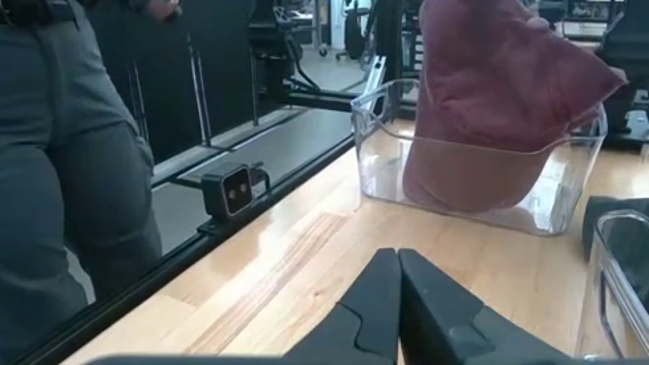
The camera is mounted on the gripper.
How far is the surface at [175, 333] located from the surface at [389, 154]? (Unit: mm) 278 millimeters
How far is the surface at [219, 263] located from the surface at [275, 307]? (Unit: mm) 89 millimeters
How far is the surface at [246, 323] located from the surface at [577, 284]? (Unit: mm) 278 millimeters
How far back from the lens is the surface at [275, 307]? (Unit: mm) 340 millimeters
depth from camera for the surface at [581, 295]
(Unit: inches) 13 inches
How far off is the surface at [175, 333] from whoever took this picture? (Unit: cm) 31 centimeters
